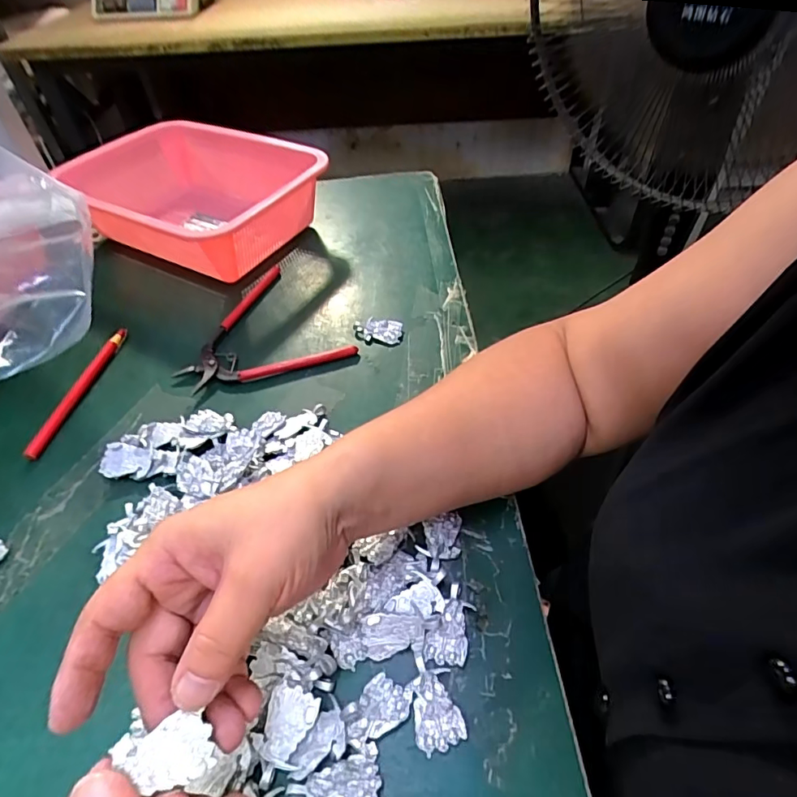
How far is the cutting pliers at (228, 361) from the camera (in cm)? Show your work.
Edges: (172, 377), (280, 273)
Real span across the line of sight ≈ 13.8 cm
Apparent span = sqrt((280 - 172)^2 + (377 - 273)^2) = 150 px
Focal length ≈ 500 px
Distance = focal length * real span / apparent span = 500 * 13.8 / 150 = 46.0 cm
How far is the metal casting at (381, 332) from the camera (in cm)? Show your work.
Edges: (353, 329), (403, 334)
Real span across the line of sight ≈ 4.5 cm
Apparent span = sqrt((403 - 353)^2 + (334 - 329)^2) = 50 px
Distance = focal length * real span / apparent span = 500 * 4.5 / 50 = 45.0 cm
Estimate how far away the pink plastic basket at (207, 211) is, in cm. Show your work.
Edges: (61, 164), (309, 225)
Real span across the line of sight ≈ 28.1 cm
Apparent span = sqrt((309 - 61)^2 + (225 - 164)^2) = 255 px
Distance = focal length * real span / apparent span = 500 * 28.1 / 255 = 55.1 cm
